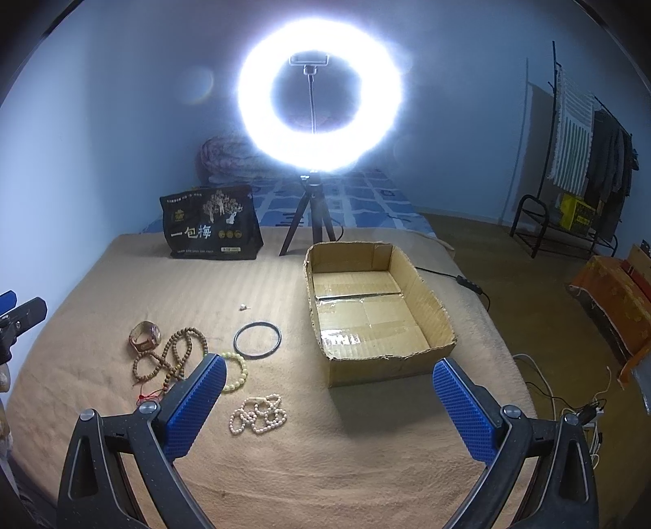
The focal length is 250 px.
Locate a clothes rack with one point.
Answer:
(545, 157)

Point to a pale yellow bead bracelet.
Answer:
(238,372)

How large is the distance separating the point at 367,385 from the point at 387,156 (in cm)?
165.8

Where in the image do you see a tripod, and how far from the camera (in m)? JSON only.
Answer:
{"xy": [316, 211], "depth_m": 0.464}

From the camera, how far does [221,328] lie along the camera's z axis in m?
0.367

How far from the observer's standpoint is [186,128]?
879 millimetres

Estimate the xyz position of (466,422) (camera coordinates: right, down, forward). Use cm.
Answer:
(5.2, 5.2, 7.2)

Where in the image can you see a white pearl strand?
[258, 414]

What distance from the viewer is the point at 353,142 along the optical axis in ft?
1.231

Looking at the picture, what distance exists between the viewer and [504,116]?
1232 millimetres

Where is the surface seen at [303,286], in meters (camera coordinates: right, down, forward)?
(-0.045, 0.007, 0.462)

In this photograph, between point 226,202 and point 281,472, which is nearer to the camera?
point 281,472

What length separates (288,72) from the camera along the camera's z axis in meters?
0.321

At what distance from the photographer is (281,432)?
244 millimetres

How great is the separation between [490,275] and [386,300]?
41.62 inches

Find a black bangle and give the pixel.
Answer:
(257, 340)

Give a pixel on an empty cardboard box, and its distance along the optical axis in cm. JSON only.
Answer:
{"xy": [372, 313], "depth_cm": 40.0}

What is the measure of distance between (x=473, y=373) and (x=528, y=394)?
11.2cm

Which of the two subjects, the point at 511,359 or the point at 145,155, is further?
the point at 145,155

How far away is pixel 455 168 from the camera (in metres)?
1.562

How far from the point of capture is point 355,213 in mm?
796

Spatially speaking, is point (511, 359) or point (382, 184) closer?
point (511, 359)

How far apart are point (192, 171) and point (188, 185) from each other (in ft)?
0.251
